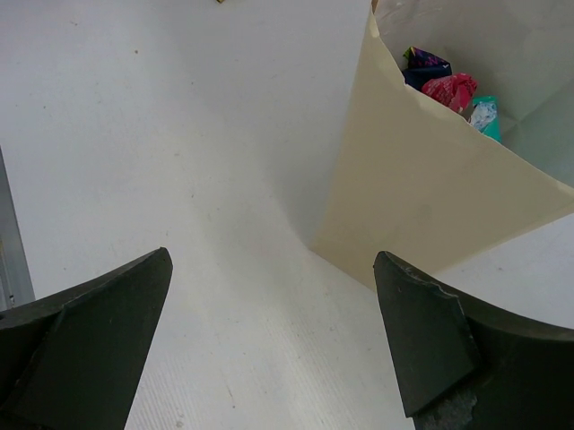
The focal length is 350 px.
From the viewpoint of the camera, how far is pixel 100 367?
0.310 ft

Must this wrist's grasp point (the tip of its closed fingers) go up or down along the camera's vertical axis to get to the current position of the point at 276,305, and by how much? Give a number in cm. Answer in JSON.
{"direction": "down", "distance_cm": 8.1}

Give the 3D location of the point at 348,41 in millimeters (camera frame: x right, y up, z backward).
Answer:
(102, 299, -583)

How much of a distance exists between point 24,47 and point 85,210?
30.1 cm

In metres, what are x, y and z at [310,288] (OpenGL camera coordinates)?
(0.028, -0.081, -0.414)

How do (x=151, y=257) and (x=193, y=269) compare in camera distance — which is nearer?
(x=151, y=257)

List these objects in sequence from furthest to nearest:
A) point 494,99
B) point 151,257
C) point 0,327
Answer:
point 494,99 > point 151,257 > point 0,327

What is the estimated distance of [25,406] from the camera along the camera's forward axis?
0.069 m

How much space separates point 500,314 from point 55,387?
10.3 cm

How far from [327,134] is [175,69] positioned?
252 millimetres

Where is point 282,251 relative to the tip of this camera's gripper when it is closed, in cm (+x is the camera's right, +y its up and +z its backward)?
(0.1, -2.1, -28.0)

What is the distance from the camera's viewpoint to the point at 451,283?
0.431 m

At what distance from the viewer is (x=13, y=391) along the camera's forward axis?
65 mm

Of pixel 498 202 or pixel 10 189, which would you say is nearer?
pixel 498 202

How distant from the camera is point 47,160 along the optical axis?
0.451m

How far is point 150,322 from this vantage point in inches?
5.07

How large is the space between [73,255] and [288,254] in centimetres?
25.2

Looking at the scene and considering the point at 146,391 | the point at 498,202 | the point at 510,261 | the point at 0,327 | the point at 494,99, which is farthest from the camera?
the point at 510,261

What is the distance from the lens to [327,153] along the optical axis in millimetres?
492

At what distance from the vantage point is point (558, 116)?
316mm

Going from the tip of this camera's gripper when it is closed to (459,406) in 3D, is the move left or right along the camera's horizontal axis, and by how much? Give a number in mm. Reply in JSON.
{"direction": "right", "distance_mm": 46}

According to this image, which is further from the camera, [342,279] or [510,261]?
[510,261]

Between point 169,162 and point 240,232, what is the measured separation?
0.138m

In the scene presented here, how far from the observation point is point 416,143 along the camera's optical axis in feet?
0.729

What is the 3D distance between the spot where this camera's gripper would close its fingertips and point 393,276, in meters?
0.050

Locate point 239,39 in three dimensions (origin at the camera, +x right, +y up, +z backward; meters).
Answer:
(-0.077, 0.292, -0.564)

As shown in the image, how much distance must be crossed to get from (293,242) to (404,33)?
25.0 centimetres
